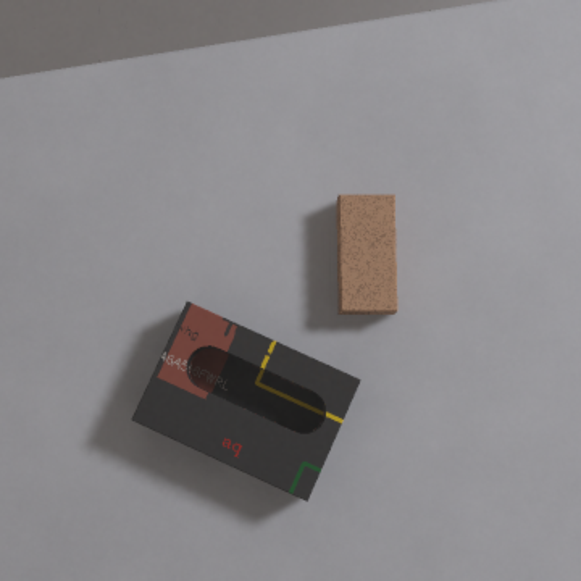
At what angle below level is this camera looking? About 83°.
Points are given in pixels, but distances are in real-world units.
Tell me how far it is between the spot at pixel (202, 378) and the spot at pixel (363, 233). About 4.0 in.
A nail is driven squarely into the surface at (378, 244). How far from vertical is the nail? About 0°.
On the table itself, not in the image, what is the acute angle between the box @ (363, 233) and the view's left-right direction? About 89°.
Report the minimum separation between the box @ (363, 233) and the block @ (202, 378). About 1.0 in.
